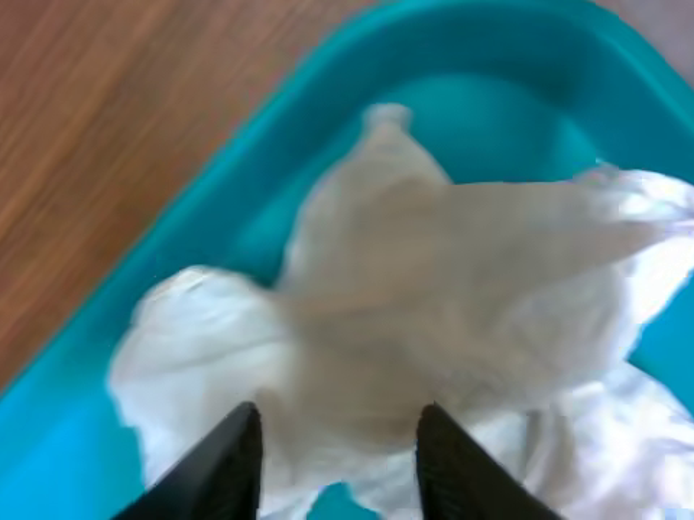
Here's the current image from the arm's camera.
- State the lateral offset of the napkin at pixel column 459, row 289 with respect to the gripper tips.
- Something like 1.0 in right.
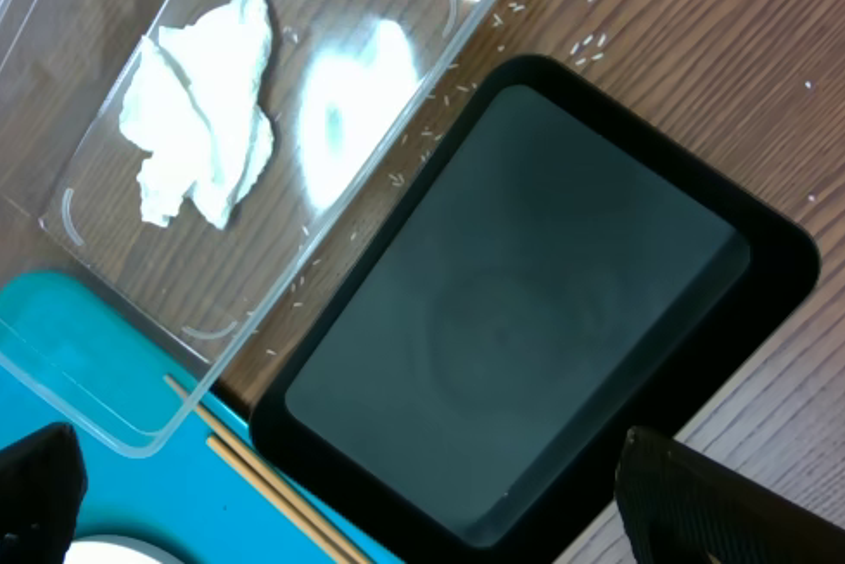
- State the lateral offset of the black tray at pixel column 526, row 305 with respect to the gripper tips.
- Something like 4.0 in right.
